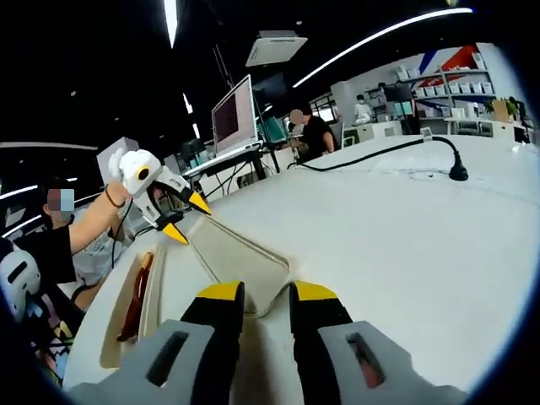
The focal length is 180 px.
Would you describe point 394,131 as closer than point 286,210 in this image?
No

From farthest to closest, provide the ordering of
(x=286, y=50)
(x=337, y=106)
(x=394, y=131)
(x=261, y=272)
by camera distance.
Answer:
(x=337, y=106) → (x=394, y=131) → (x=286, y=50) → (x=261, y=272)

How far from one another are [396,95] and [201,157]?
447.8 centimetres

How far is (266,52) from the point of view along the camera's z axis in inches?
89.70

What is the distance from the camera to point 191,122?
4601 mm

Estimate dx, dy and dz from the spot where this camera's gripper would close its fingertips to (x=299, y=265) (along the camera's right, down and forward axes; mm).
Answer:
(16, 0, 20)

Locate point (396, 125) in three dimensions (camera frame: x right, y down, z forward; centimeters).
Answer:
(271.5, -161.7, 274.1)

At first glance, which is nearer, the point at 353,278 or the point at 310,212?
the point at 353,278

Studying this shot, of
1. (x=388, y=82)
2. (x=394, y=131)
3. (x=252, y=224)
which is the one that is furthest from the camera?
(x=388, y=82)

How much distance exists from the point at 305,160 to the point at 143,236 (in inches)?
74.72

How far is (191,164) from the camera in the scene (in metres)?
3.82

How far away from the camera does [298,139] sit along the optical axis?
1972 millimetres

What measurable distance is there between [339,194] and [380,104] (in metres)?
5.49

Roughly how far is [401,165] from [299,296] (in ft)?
1.14

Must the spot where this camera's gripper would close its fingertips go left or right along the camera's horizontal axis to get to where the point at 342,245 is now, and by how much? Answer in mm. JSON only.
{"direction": "right", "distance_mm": 58}

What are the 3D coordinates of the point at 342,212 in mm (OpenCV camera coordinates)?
(93, 12, 209)

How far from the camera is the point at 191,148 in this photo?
371.0cm

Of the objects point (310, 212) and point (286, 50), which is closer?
point (310, 212)

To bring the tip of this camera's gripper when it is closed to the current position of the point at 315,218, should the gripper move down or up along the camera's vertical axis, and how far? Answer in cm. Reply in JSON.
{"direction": "up", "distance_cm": 3.4}

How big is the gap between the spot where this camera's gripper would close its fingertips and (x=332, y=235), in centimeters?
7.2

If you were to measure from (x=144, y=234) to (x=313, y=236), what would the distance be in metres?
0.53

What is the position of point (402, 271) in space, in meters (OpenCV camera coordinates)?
(0.095, 0.049, 0.092)

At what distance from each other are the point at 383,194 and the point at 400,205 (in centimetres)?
4.4

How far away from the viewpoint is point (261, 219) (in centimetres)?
27.4

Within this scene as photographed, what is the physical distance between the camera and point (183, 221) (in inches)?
17.20

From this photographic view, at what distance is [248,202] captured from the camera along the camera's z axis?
39.9cm

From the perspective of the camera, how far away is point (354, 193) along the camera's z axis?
0.805ft
